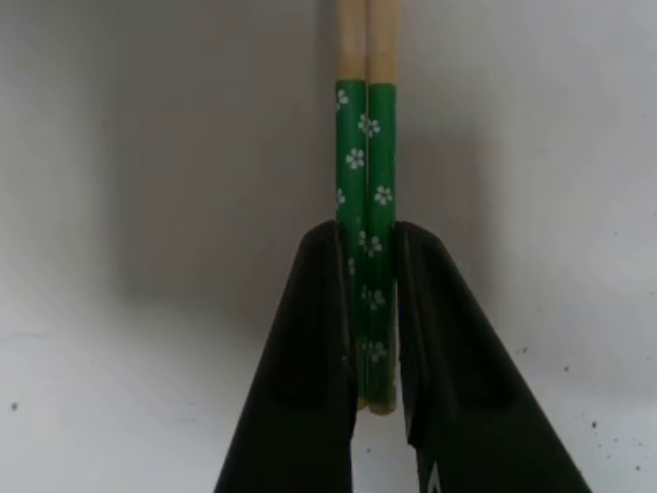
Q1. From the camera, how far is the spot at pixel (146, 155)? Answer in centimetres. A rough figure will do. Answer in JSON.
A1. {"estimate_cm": 14}

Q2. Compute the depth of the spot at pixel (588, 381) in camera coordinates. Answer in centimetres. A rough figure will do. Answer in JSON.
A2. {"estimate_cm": 15}

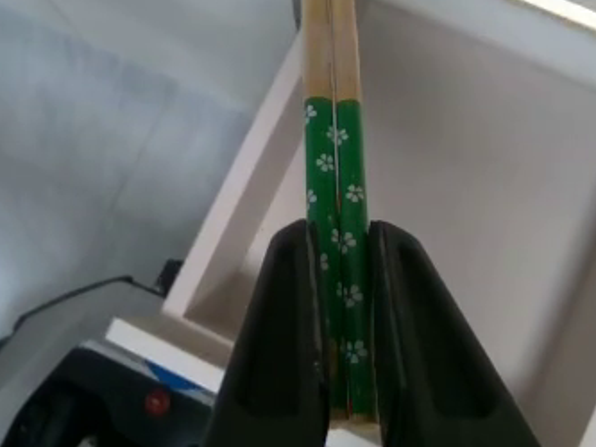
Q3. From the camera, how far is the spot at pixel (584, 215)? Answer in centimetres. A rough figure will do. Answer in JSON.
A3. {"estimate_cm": 55}

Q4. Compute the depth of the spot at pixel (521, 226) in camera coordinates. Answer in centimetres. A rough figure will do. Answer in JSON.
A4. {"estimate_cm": 56}

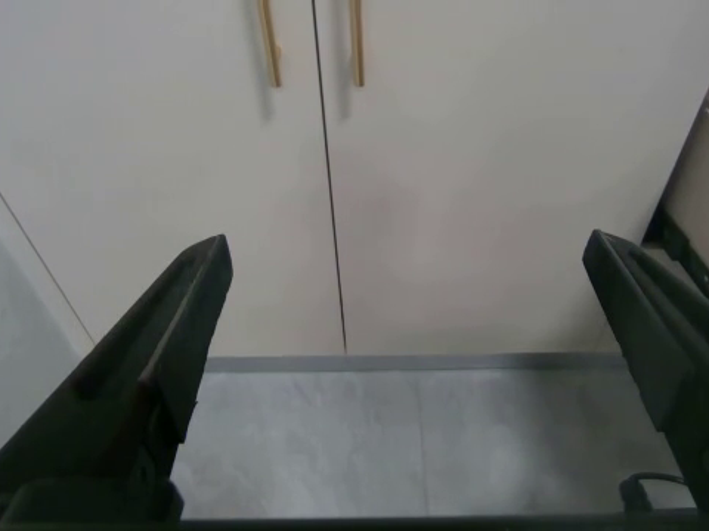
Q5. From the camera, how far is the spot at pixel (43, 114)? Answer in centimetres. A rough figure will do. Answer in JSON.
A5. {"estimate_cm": 46}

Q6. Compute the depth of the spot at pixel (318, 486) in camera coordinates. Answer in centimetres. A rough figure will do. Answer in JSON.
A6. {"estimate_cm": 69}

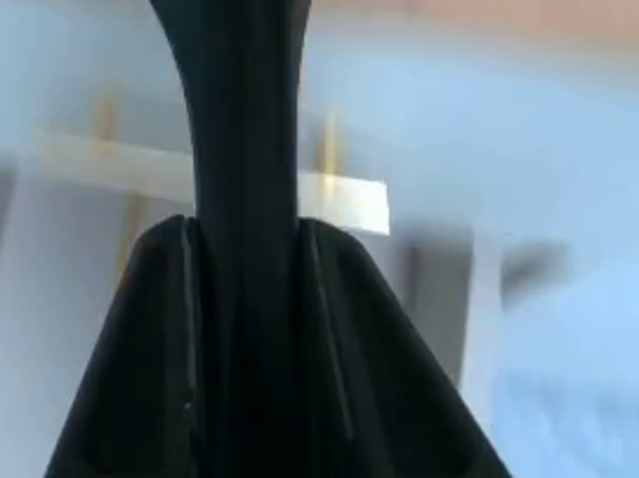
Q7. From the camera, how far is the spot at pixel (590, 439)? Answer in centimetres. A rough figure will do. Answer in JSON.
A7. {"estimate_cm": 90}

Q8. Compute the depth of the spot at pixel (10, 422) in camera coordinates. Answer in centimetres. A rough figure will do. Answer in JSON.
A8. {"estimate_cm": 51}

